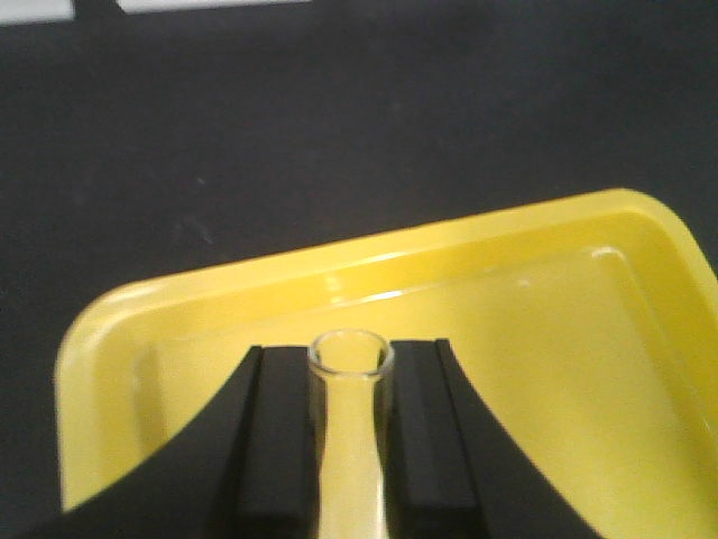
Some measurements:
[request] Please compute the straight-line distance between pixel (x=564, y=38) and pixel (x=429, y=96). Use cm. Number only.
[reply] 12.5
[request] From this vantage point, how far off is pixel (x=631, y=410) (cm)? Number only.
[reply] 29.5
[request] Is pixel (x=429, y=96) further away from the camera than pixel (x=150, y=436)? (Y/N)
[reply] Y
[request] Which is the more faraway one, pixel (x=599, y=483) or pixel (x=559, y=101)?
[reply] pixel (x=559, y=101)
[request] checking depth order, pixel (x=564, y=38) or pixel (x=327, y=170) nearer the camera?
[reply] pixel (x=327, y=170)
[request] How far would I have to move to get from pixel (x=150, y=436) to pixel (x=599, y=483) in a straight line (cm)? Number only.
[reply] 21.7
